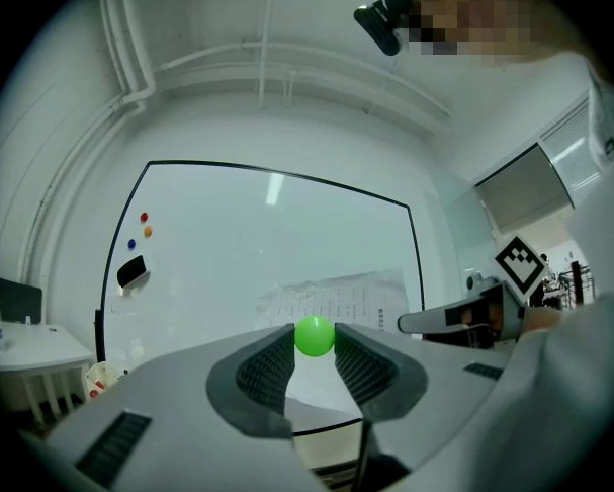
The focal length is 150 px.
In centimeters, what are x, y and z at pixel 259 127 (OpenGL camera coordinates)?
(-41.6, 102.8, -110.4)

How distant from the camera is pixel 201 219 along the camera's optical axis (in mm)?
409

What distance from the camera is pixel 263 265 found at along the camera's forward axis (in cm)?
41.9

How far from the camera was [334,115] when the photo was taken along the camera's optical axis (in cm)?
140.5

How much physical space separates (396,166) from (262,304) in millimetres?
1682

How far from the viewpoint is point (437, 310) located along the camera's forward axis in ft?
0.437

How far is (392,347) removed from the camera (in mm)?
61

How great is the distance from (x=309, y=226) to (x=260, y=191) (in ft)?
0.657

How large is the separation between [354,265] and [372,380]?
17.82 inches

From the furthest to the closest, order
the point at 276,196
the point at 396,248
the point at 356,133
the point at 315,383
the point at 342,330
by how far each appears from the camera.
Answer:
the point at 356,133, the point at 396,248, the point at 276,196, the point at 315,383, the point at 342,330

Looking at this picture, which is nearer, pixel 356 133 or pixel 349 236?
pixel 349 236

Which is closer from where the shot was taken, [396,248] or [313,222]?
[313,222]

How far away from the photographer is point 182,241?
1.231 feet

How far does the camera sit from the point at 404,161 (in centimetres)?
139.7

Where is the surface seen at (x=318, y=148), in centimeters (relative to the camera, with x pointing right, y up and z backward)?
(8.8, 81.2, -114.4)

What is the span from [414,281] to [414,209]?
910mm

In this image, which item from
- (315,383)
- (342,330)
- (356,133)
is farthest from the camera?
(356,133)

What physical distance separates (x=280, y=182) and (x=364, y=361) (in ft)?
1.800

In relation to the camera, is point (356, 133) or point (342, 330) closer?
point (342, 330)

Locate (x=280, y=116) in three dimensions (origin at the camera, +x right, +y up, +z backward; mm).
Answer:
(-261, 1243, -1212)

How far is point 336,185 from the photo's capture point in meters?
0.582

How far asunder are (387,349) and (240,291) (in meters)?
0.395

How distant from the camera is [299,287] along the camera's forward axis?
1.403ft
